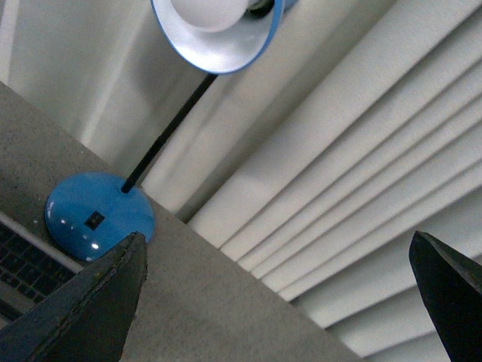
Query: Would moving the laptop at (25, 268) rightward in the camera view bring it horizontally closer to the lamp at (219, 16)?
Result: Yes.
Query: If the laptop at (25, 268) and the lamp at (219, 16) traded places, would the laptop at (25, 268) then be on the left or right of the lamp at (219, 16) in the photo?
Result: Right.
